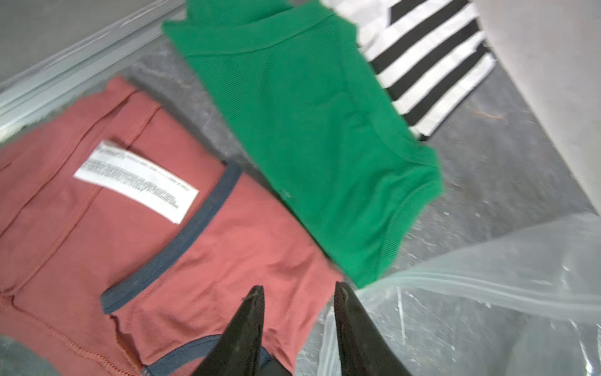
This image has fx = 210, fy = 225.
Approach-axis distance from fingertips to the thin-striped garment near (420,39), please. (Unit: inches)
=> Estimated 11.4 in.
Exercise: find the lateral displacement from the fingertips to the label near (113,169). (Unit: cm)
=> From here, 15.4 cm to the left.
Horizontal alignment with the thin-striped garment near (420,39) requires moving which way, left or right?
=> That's right.
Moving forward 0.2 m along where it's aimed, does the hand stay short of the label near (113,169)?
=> no
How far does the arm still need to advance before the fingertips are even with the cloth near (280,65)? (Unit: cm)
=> Roughly 19.6 cm ahead of the tips.
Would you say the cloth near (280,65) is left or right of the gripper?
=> That's left.
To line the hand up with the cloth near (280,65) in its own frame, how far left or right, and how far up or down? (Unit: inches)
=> Move 0.8 in to the left and 3.6 in up.
